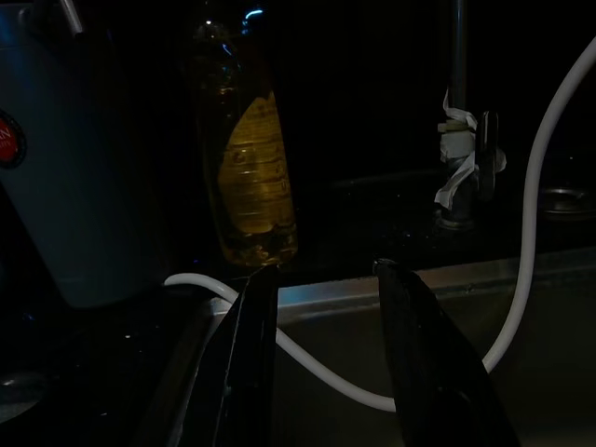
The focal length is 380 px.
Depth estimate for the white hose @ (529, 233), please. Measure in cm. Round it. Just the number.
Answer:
31
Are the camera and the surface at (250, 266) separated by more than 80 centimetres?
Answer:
no
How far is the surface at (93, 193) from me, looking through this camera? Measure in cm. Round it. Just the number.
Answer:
30
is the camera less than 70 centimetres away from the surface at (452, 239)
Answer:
yes
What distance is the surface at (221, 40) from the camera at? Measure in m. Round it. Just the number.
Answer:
0.30
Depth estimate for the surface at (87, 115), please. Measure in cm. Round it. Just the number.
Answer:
29
